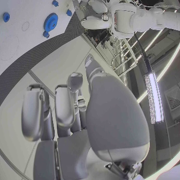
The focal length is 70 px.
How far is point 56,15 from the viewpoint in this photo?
184 millimetres

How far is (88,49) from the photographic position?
1375mm

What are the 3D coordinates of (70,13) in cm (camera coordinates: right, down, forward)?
(-9.0, -26.5, 22.9)

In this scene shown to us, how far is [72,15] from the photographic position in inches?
11.58

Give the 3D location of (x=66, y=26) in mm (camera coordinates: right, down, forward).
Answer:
(-139, -288, 329)

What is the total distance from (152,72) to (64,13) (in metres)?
0.763

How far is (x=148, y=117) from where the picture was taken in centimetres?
170.8

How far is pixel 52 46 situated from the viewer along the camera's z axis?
1.247 ft

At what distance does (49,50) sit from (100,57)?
1063mm

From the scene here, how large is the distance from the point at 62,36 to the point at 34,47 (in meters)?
0.213

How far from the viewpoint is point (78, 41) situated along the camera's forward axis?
114.4 cm

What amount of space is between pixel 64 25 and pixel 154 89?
0.780 m

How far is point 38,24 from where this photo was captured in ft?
0.502

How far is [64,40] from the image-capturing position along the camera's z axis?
1.509ft

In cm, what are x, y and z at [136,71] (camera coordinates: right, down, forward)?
(210.1, -67.8, 272.6)

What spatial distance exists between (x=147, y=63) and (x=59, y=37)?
79.7 cm

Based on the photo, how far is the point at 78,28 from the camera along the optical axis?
0.503 meters
